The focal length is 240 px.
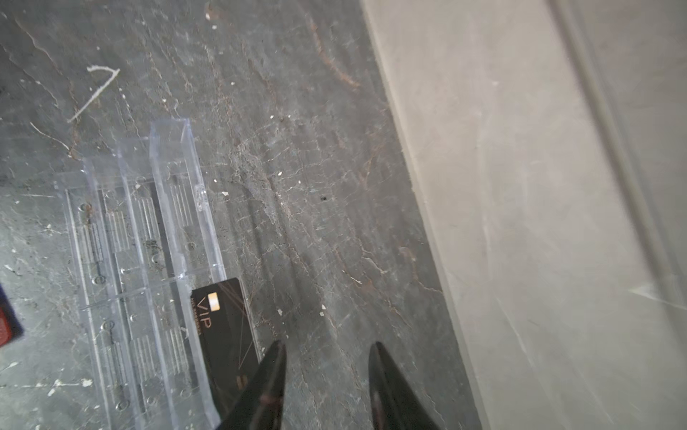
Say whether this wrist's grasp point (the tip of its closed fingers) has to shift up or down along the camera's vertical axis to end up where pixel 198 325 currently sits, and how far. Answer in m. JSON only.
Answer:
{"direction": "down", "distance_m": 0.024}

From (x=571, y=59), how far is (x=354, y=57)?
0.908 ft

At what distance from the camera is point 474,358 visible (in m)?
0.393

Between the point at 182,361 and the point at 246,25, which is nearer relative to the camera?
the point at 182,361

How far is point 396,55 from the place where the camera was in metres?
0.431

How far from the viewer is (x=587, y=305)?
27.3 cm

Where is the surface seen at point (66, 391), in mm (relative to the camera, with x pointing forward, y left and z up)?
(189, 205, -129)

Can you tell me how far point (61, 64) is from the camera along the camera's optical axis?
228mm

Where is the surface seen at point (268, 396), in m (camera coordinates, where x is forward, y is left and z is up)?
(0.067, 0.017, -0.047)

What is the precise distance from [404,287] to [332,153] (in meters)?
0.211

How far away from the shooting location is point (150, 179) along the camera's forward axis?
242mm

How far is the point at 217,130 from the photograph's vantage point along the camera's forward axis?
11.03 inches

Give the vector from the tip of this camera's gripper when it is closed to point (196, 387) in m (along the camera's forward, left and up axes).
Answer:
(0.131, 0.122, -0.099)

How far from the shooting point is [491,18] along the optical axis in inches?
11.98

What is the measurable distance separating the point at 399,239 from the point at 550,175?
7.53 inches

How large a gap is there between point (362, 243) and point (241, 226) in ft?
0.528

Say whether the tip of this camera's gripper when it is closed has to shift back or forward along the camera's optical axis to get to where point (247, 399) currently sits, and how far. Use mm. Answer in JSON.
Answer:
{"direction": "back", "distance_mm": 30}

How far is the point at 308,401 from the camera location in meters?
0.266

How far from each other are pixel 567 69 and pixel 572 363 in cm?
31.8

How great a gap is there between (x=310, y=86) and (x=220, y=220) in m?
0.220

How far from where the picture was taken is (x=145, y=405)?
20.7 centimetres

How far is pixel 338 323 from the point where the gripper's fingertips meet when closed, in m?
0.219

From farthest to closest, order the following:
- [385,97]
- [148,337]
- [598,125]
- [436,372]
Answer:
[385,97], [436,372], [598,125], [148,337]

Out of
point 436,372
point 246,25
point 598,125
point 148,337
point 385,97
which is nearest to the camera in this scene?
point 148,337

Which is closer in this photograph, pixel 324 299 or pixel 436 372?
pixel 324 299

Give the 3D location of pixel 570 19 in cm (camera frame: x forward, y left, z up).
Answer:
(24.8, -24.7, 18.7)

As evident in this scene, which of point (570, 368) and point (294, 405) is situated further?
point (570, 368)
